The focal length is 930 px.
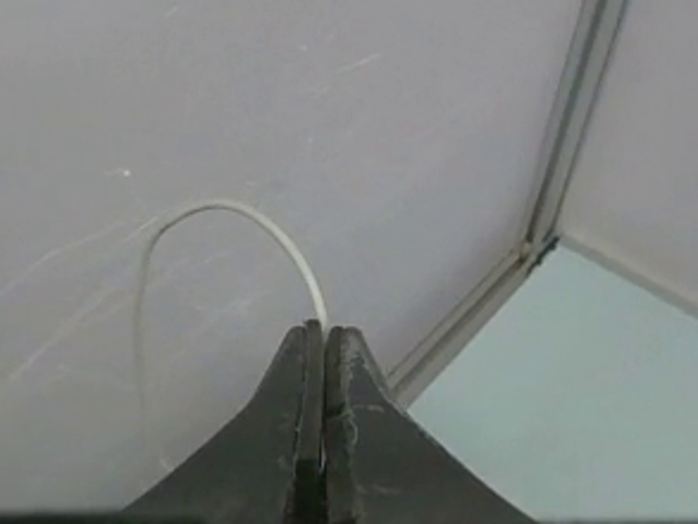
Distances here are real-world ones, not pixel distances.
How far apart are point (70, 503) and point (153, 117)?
0.23 m

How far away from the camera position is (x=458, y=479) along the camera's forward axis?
8.3 cm

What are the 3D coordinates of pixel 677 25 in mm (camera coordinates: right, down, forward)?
(272, -197, 763)

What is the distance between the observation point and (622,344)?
0.84 metres

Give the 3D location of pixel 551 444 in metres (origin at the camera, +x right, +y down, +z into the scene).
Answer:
(0.162, 0.145, 0.755)

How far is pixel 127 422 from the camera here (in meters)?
0.52

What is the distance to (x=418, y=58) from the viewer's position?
0.58 metres

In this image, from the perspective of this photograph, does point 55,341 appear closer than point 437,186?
Yes

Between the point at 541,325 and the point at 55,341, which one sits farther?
the point at 541,325

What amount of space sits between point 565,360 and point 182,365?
1.313ft

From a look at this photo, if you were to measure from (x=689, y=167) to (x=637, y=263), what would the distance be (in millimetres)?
118

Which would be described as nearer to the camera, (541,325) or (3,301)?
(3,301)

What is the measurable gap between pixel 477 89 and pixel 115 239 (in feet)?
1.15

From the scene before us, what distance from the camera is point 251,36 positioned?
434mm

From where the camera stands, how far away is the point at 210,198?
47.3cm

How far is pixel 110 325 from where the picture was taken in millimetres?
457

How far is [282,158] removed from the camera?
511 millimetres
